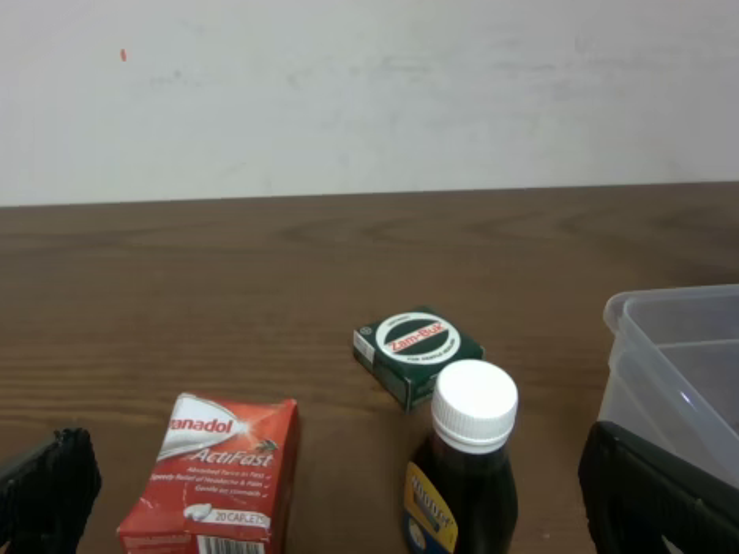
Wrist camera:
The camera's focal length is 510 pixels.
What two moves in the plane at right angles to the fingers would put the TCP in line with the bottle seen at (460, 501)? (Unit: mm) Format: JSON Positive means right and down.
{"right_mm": 53, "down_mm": 95}

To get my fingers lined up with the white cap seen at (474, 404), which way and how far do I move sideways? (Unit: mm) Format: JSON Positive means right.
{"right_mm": 53}

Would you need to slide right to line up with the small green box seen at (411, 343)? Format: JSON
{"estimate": true}

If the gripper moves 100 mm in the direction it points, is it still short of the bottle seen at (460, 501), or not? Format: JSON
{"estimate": false}

